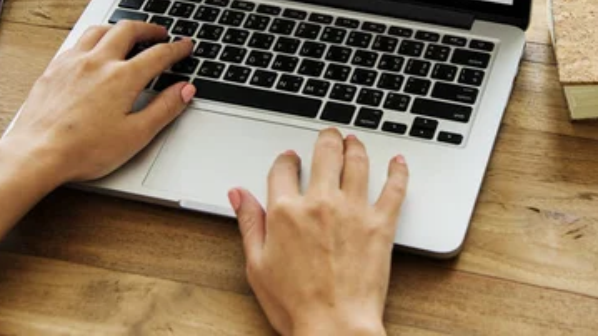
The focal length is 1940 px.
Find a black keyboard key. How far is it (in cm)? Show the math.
Pixel: (257, 98)
Edge pixels: (194, 84), (318, 108)
Size in the image = √((318 - 194)² + (108 - 84)²) = 126 px
Real size ≈ 8.8 cm
Distance from the camera = focal length · real size / size in the image = 1940 · 8.8 / 126 = 135.5 cm
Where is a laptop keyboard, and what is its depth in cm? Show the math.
Pixel: (318, 62)
Edge pixels: (112, 19), (478, 95)
Size in the image = √((478 - 112)² + (95 - 19)²) = 374 px
Real size ≈ 26.3 cm
Distance from the camera = focal length · real size / size in the image = 1940 · 26.3 / 374 = 136.4 cm
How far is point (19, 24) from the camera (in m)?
1.437
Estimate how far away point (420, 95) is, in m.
1.341
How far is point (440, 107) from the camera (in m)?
1.333
